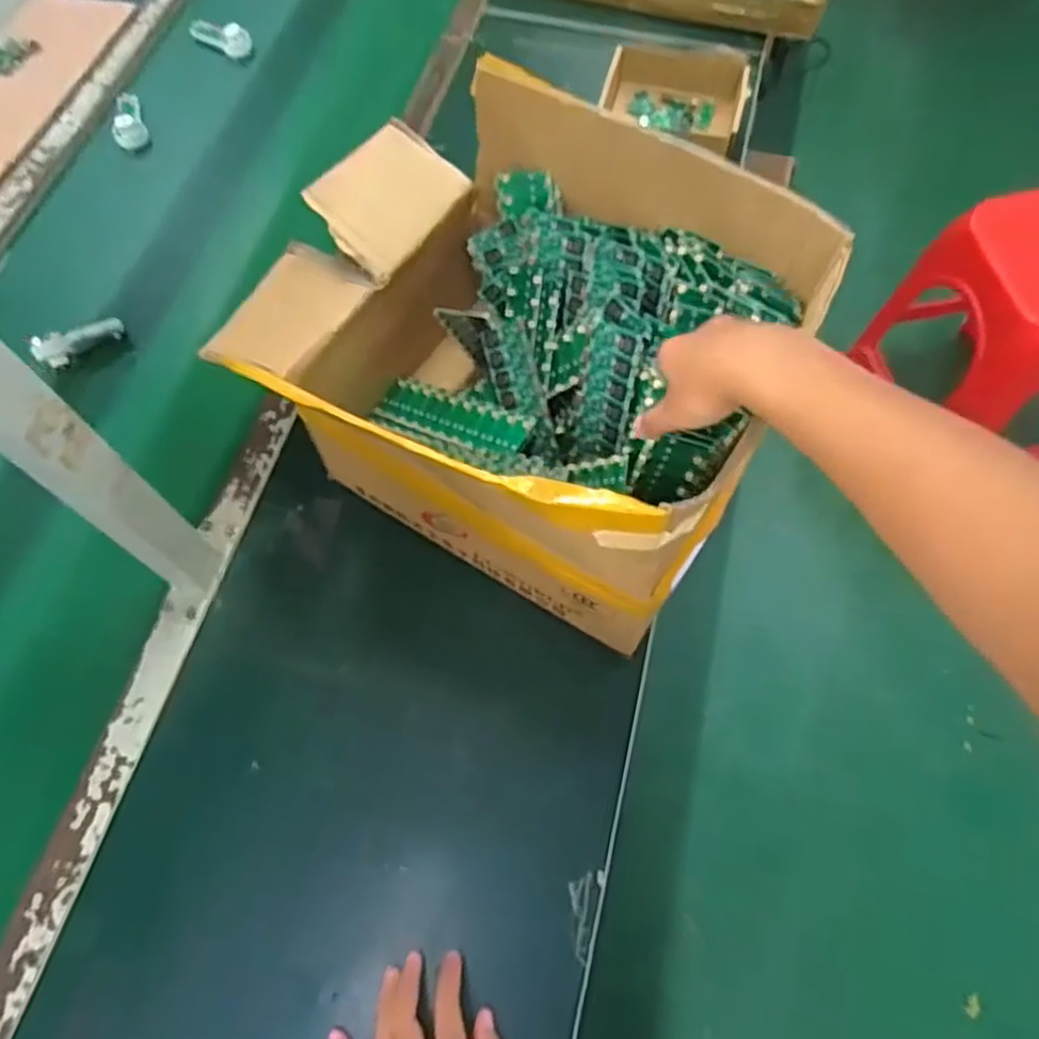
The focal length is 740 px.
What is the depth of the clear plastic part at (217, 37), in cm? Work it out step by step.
Endpoints: (192, 21), (252, 53)
Physical span ≈ 9.5 cm
Apparent span = sqrt((252 - 192)^2 + (53 - 21)^2) = 68 px
Depth = focal length * physical span / apparent span = 740 * 9.5 / 68 = 103.4 cm
